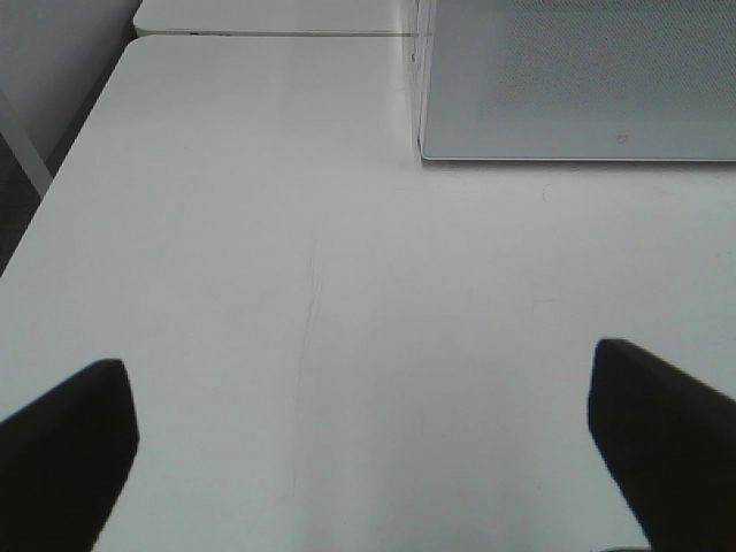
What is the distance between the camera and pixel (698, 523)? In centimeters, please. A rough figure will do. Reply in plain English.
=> It's roughly 9 centimetres from the lens.
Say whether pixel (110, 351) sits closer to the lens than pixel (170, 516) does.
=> no
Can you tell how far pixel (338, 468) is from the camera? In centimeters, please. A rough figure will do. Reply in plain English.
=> 36 centimetres or so.
